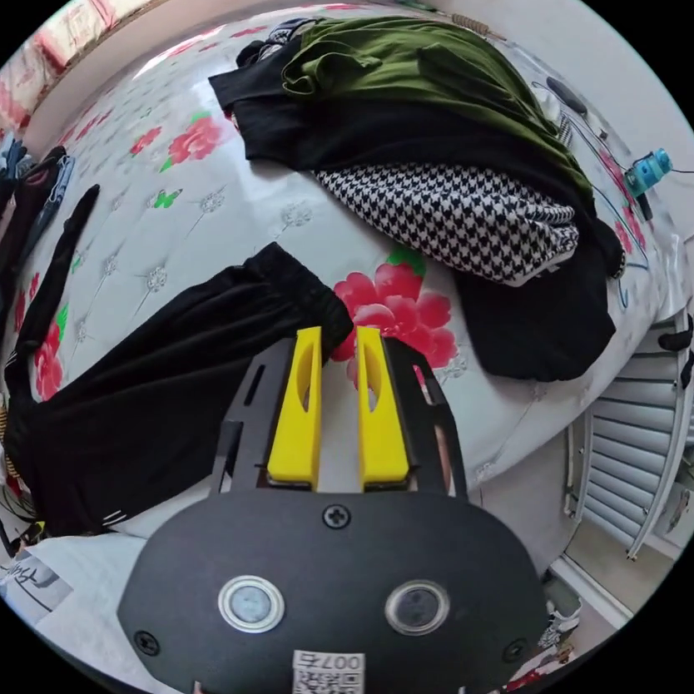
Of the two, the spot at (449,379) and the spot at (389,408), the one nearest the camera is the spot at (389,408).
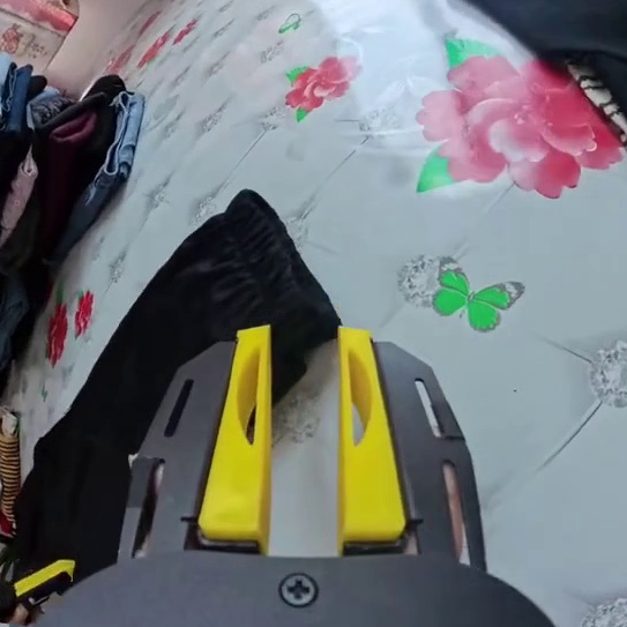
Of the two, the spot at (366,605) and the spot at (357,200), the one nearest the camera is the spot at (366,605).
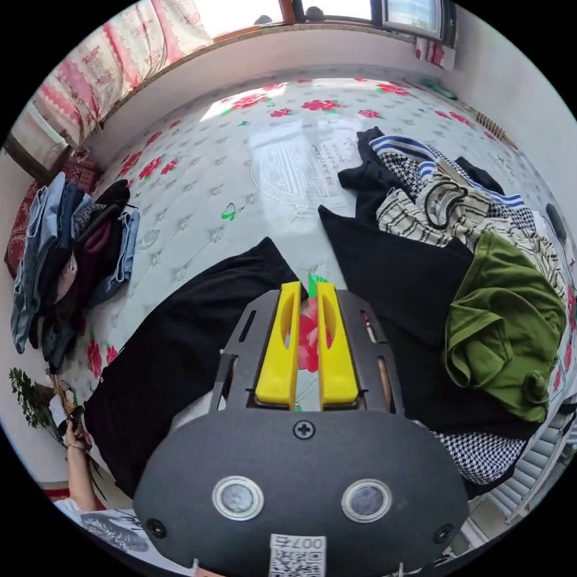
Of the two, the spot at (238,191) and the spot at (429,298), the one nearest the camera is the spot at (429,298).
